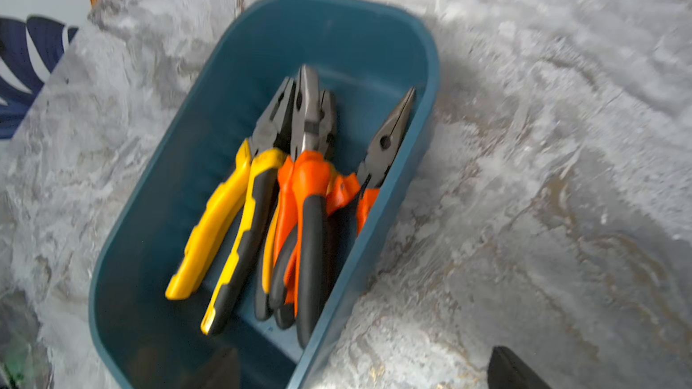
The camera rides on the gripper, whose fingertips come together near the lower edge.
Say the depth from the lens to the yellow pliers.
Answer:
8.3 inches
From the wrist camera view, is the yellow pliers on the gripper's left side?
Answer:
yes
